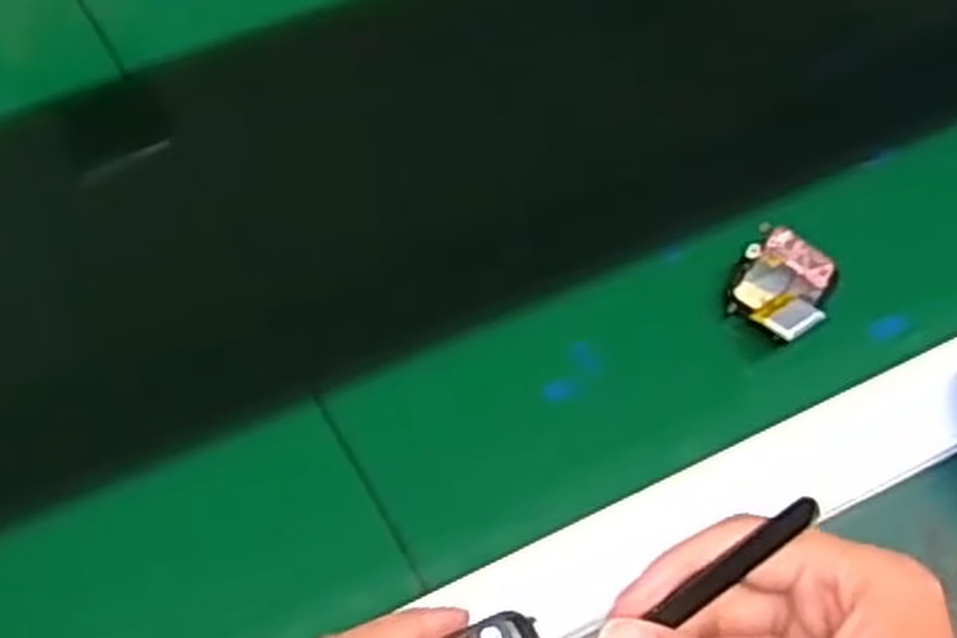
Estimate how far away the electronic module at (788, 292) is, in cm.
47.3
